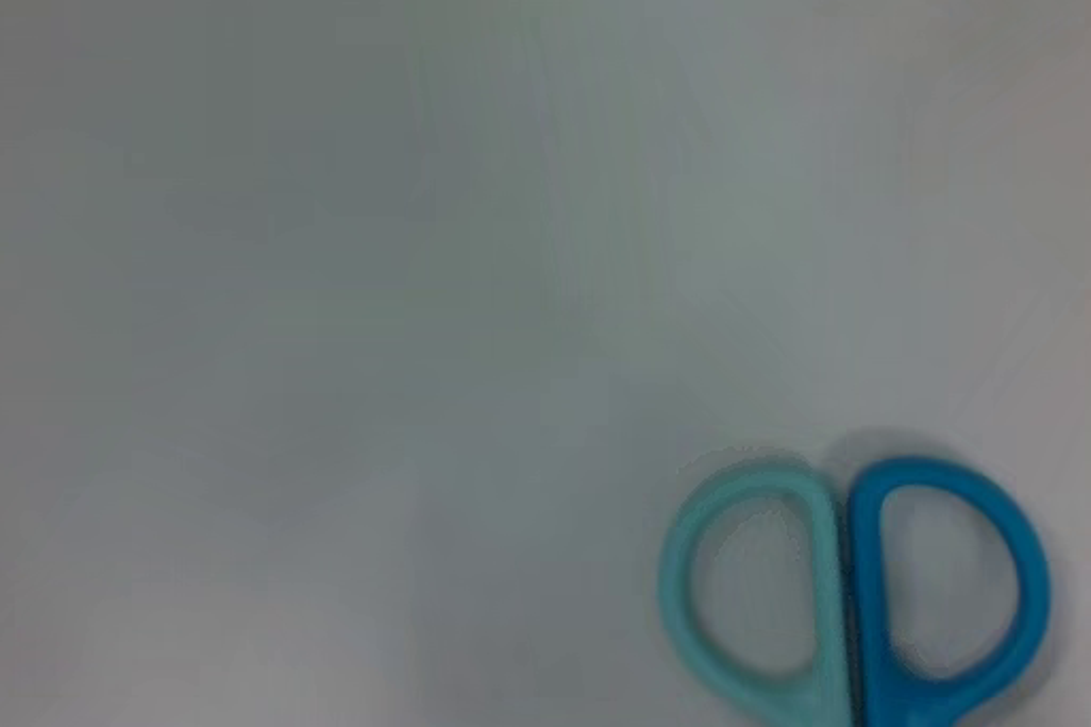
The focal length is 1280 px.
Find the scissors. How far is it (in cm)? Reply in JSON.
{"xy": [902, 717], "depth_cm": 17.9}
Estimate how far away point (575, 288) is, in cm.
19.5
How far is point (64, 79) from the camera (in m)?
0.21
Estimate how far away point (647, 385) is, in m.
0.19
